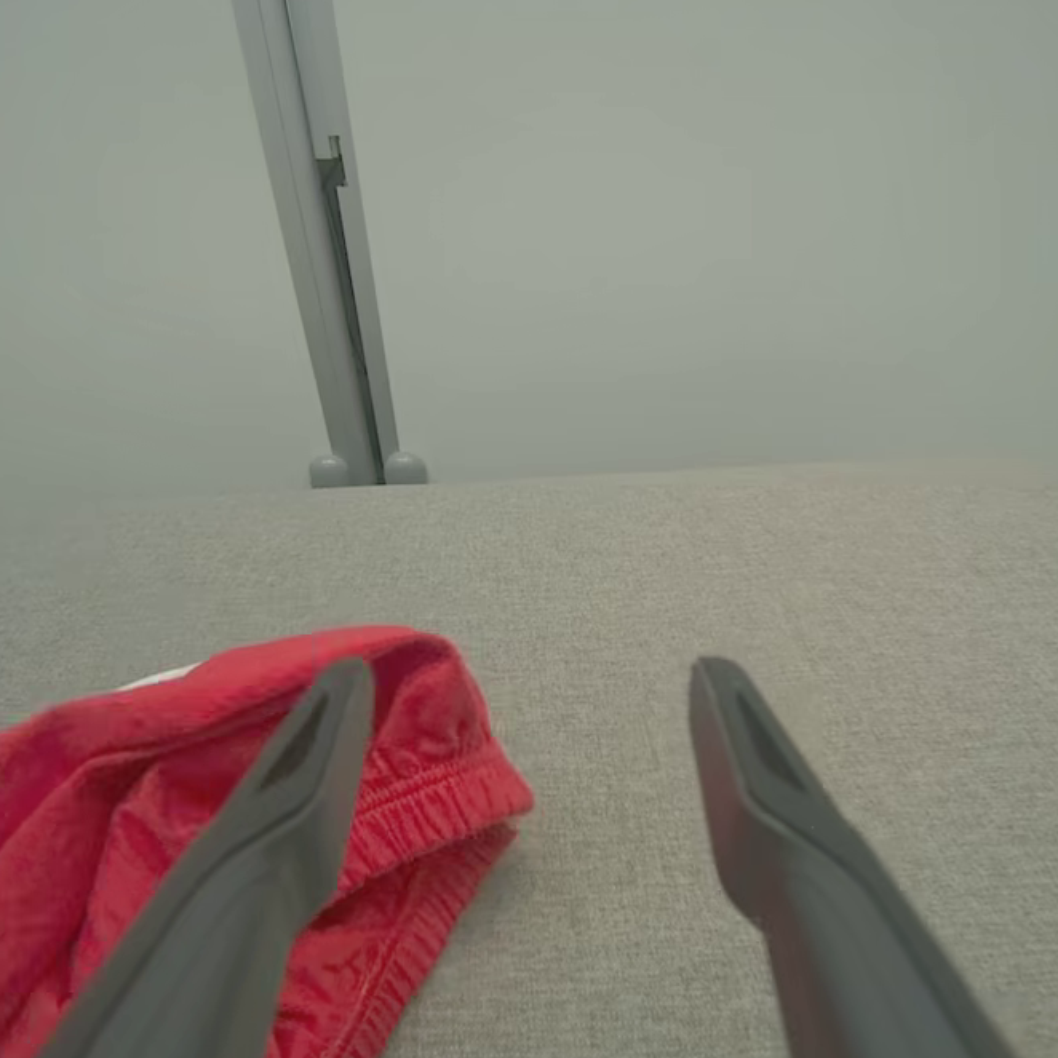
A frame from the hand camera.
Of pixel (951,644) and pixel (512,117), pixel (512,117) is higher.
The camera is 0.187 m above the tabletop.
